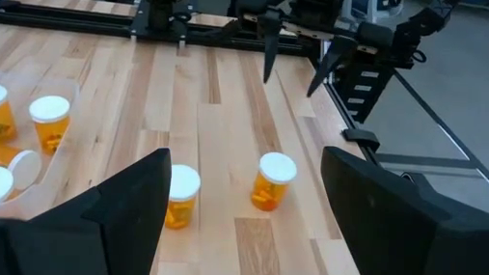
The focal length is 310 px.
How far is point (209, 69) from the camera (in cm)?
65.3
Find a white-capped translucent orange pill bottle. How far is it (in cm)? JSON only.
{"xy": [185, 177], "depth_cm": 34.0}
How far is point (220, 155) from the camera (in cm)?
46.5
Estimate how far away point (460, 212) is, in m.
0.062
